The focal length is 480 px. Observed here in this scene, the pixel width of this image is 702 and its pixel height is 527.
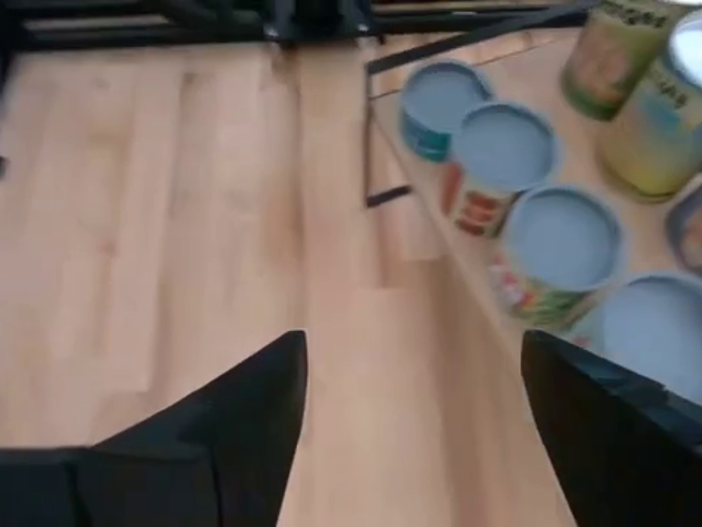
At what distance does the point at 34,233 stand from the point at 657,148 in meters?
0.545

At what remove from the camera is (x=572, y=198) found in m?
0.257

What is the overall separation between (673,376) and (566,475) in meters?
0.150

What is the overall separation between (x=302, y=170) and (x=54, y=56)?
13.44 inches

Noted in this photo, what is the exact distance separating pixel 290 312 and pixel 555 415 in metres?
0.371

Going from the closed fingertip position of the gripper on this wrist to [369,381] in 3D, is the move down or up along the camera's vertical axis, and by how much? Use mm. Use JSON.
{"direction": "down", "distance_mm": 86}

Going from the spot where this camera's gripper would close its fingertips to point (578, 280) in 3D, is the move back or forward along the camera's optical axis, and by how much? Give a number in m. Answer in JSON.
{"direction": "forward", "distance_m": 0.128}

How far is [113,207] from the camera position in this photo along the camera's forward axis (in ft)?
1.628

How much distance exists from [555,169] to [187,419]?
0.251m

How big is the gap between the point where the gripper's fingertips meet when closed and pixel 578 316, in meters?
0.192

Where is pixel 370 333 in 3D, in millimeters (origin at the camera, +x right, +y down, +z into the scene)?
(19, 64, 438)

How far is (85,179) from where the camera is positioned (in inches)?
20.07

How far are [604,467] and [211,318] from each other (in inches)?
16.15

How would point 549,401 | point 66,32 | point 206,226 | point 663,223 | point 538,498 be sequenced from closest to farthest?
point 549,401 → point 663,223 → point 538,498 → point 206,226 → point 66,32

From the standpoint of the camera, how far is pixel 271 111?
54.2 cm

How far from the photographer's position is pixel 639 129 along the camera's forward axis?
28.1 centimetres

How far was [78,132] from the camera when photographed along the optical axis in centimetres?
53.4

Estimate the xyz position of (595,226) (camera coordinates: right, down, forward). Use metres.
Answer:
(0.133, -0.020, 0.250)

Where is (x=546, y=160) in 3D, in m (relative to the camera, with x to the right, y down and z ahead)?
(0.113, -0.059, 0.267)

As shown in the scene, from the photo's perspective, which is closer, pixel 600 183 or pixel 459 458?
pixel 600 183

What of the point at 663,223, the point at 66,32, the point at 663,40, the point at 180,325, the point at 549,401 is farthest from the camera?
the point at 66,32

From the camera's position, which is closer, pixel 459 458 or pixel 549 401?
pixel 549 401

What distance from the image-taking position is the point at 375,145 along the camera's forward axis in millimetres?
522

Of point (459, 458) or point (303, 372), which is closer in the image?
point (303, 372)

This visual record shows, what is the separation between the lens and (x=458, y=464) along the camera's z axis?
0.392 metres

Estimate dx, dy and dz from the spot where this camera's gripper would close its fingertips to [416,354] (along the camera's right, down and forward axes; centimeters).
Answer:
(4.4, 6.4, 32.0)

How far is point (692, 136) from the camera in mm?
255
